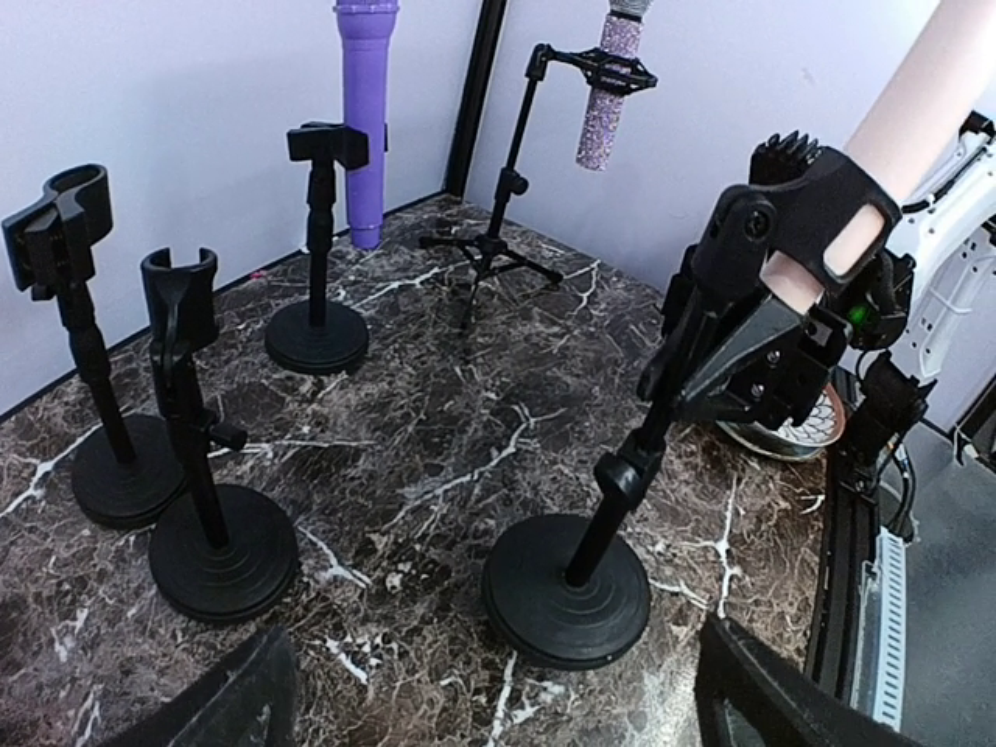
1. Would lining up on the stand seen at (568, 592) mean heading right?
yep
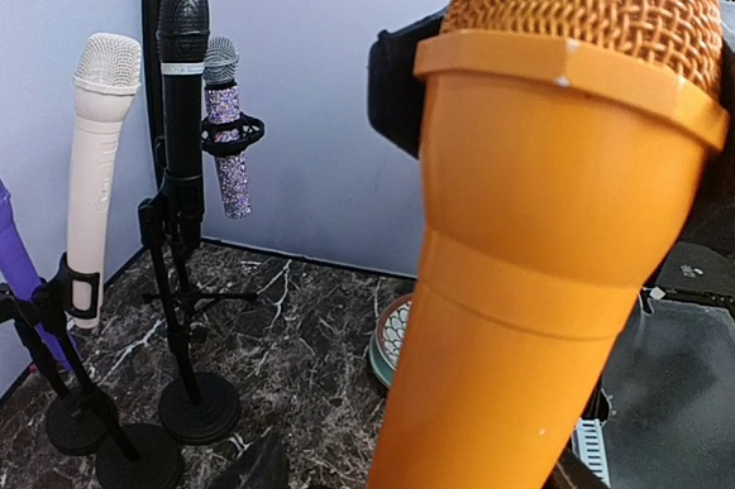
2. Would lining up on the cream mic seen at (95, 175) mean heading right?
nope
